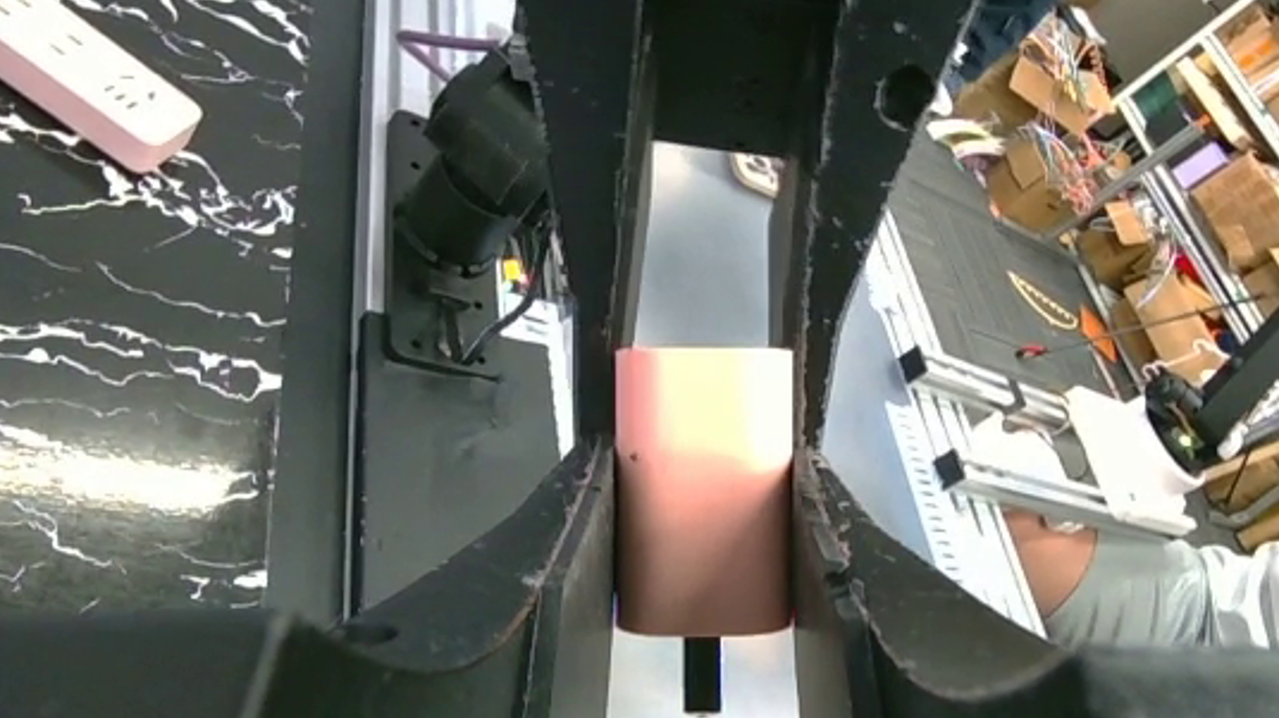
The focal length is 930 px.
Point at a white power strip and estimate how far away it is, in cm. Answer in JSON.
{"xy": [25, 36], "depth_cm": 45.3}
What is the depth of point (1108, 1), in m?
4.225
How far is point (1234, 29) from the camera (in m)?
3.843
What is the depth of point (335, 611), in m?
0.435
